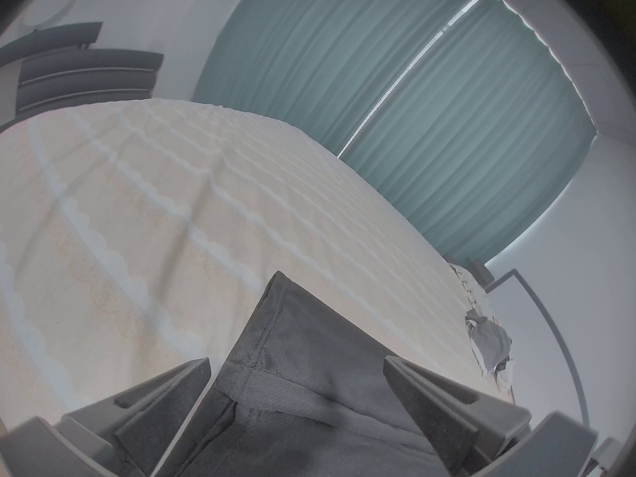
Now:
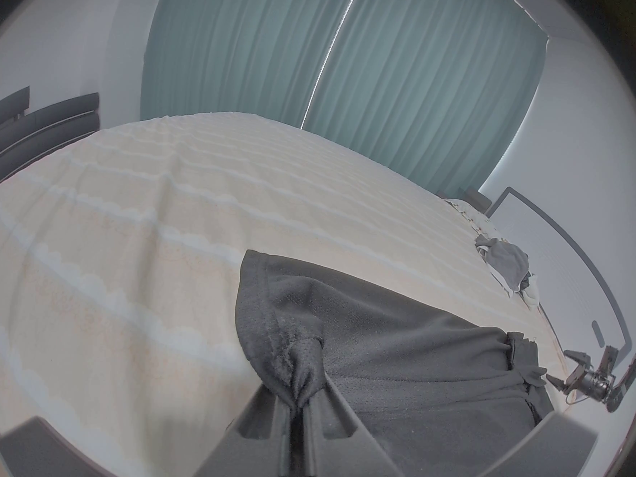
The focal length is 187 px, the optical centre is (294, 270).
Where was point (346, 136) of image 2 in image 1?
[378, 177]
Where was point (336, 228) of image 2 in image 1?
[343, 273]
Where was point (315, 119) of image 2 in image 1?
[354, 152]
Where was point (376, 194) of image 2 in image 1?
[388, 246]
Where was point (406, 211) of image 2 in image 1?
[411, 269]
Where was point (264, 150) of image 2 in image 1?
[300, 173]
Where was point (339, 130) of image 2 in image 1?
[373, 169]
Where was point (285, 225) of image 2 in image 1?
[299, 260]
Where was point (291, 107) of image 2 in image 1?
[336, 134]
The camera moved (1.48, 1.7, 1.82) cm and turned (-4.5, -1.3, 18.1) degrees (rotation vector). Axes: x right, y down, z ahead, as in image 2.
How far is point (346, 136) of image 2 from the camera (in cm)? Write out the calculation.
In image 1: (378, 177)
Lens distortion: too large to triangulate
Depth by eye ≈ 124.7 cm
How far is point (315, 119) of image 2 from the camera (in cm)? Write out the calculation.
In image 1: (354, 152)
Lens distortion: too large to triangulate
Depth by eye ≈ 120.2 cm
